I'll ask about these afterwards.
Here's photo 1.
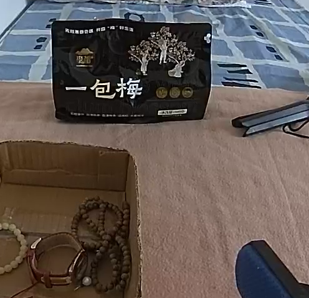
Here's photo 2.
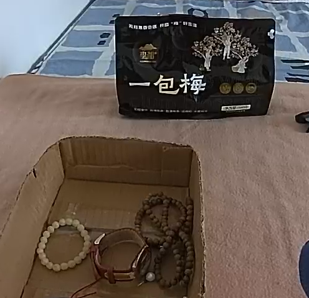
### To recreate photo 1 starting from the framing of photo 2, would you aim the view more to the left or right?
right

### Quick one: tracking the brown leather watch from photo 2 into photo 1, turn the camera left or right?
left

